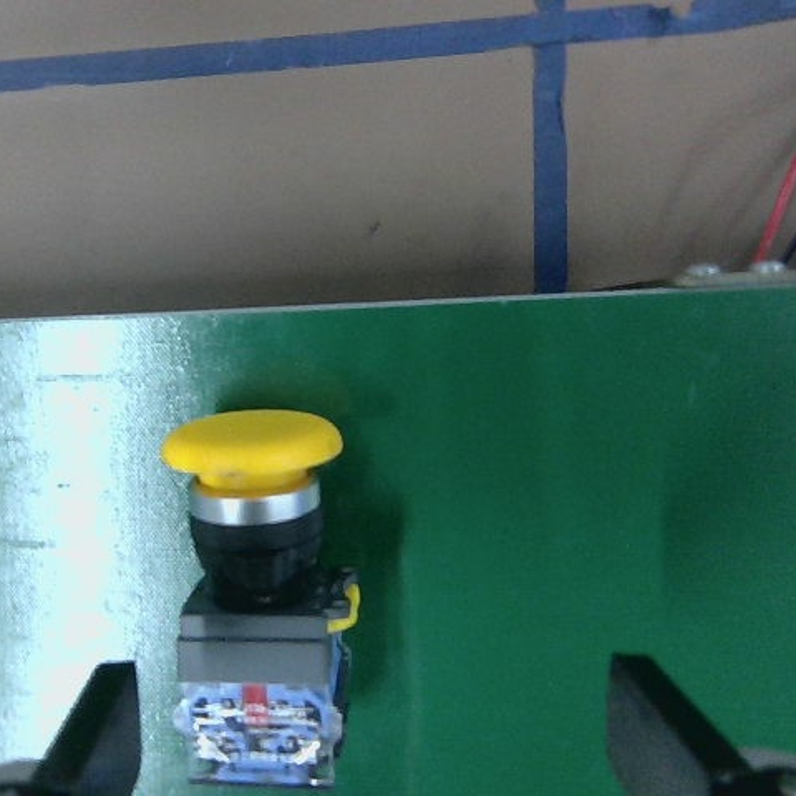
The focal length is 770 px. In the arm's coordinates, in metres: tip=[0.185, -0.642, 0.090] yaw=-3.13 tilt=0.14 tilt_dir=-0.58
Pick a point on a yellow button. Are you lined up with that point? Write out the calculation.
Yellow button: pixel (254, 451)
Going straight down, the gripper lands at: (374, 627)
Offset right in the picture ≈ -0.023 m
Offset up in the picture ≈ 0.046 m
Picture right, in the arm's axes = (cos(yaw), sin(yaw)) = (cos(-3.13), sin(-3.13)) = (-1.000, -0.012)
Picture up, in the arm's axes = (-sin(yaw), cos(yaw)) = (0.012, -1.000)
Move = offset right · picture right + offset up · picture up = -0.023 · (-1.000, -0.012) + 0.046 · (0.012, -1.000) = (0.024, -0.046) m
Target = tip + move = (0.185, -0.642) + (0.024, -0.046) = (0.209, -0.688) m
Length of the move = √(0.024² + (-0.046)²) = 0.052 m
Lined up (within 0.02 m)? 0.052 ≥ 0.02, so no
